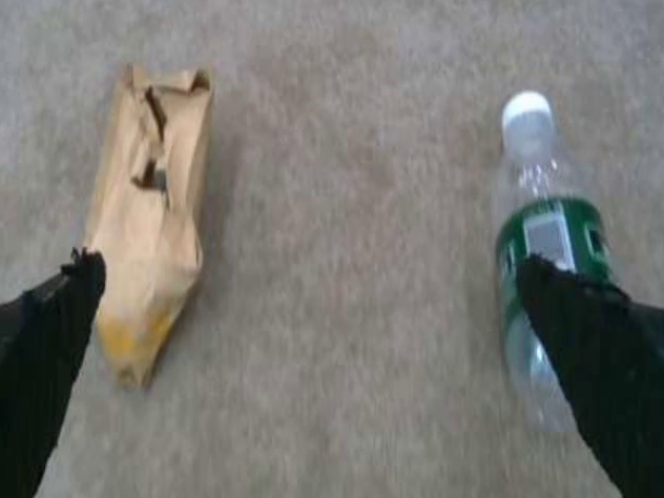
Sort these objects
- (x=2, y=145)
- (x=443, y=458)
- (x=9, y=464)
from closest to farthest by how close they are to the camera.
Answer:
(x=9, y=464), (x=443, y=458), (x=2, y=145)

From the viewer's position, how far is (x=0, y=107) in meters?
0.48

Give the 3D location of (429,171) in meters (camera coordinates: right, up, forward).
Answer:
(0.071, 0.042, 0.391)

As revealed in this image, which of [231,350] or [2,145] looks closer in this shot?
[231,350]

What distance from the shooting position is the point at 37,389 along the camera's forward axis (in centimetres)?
8.6

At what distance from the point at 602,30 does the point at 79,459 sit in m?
0.47

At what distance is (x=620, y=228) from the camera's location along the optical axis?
0.36 metres

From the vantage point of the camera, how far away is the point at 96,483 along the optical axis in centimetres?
29.7

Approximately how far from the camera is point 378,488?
0.29m

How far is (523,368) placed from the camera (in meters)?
0.28

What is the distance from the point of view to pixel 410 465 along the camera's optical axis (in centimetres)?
29.2

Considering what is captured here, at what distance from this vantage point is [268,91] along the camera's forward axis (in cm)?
44.9

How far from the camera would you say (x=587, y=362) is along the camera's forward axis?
0.11 meters

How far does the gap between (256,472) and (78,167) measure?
0.27m

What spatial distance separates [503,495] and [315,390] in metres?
0.11

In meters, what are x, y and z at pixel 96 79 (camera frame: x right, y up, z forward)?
(-0.231, 0.125, 0.481)

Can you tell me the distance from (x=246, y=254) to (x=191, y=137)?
74 mm

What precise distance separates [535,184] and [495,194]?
4.9 cm

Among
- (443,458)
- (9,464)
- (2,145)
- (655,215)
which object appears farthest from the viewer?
(2,145)

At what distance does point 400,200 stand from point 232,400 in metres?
0.16

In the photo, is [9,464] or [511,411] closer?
[9,464]

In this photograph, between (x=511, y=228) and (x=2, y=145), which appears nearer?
(x=511, y=228)

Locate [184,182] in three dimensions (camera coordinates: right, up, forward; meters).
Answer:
(-0.100, 0.034, 0.338)
